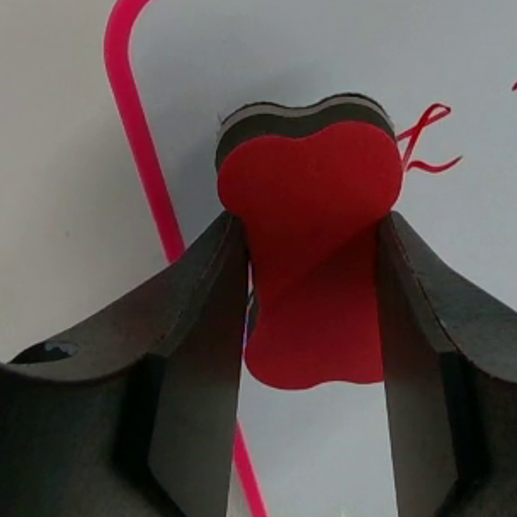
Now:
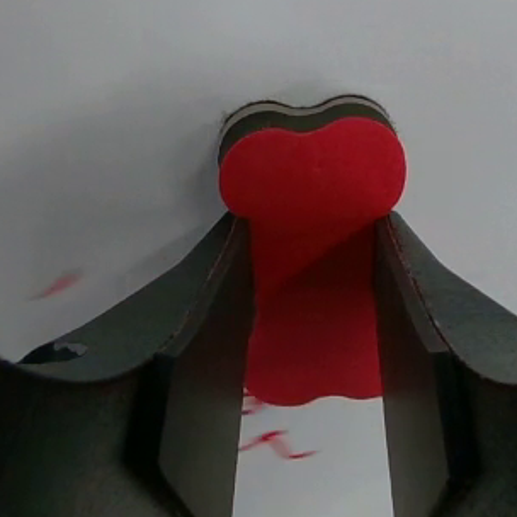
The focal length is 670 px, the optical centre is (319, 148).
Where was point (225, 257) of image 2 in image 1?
on the gripper
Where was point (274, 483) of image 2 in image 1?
out of view
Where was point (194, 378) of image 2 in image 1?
on the gripper
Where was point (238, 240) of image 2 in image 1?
on the gripper
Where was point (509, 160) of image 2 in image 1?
out of view
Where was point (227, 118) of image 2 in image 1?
moved
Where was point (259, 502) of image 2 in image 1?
out of view
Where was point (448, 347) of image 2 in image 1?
on the gripper
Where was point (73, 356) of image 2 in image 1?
on the gripper
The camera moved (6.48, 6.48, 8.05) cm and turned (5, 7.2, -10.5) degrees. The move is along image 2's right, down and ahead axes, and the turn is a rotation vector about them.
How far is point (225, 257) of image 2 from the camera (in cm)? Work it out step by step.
Match in image 1: it moves with the camera, so can't triangulate
Estimated depth ~ 11.2 cm
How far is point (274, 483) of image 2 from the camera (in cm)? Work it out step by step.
Match in image 1: out of view, so can't triangulate
Estimated depth ~ 18.1 cm
